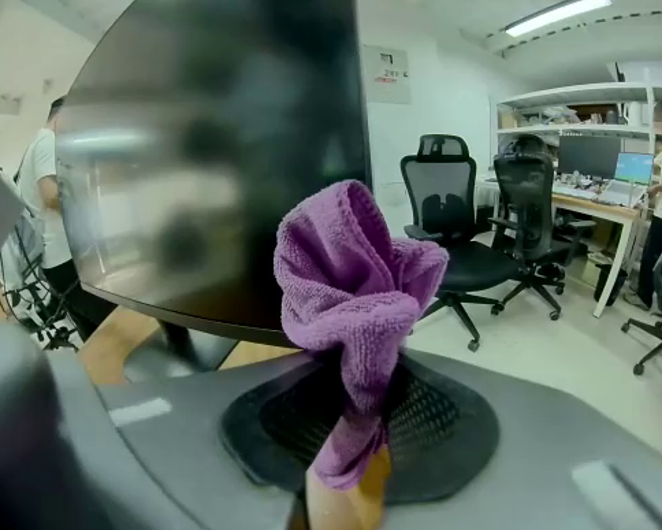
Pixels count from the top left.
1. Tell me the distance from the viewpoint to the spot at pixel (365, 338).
8 cm
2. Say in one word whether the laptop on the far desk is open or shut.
Open
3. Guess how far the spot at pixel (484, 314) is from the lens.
110 cm
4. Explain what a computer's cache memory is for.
It keeps frequently used data close to the processor so that it can be fetched quickly.
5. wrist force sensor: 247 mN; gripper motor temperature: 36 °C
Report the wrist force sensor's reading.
247 mN
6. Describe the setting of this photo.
It is an indoor office or lab with white walls, desks and swivel chairs.
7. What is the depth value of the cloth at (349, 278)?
10 cm
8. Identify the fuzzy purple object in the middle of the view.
It is a purple cloth, bunched up like a small towel.
